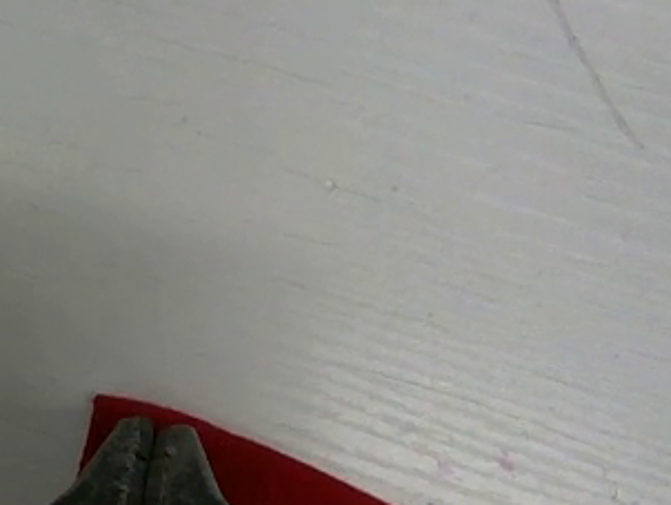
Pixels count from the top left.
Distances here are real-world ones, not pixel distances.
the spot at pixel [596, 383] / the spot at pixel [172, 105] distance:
9.2 cm
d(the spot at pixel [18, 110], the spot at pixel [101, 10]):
2.4 cm
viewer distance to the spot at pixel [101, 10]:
16.5 cm
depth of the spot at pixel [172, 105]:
16.3 cm
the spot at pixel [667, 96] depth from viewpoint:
17.5 cm
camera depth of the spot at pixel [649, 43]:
17.7 cm
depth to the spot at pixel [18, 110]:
15.9 cm
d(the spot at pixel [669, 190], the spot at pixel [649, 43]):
2.8 cm
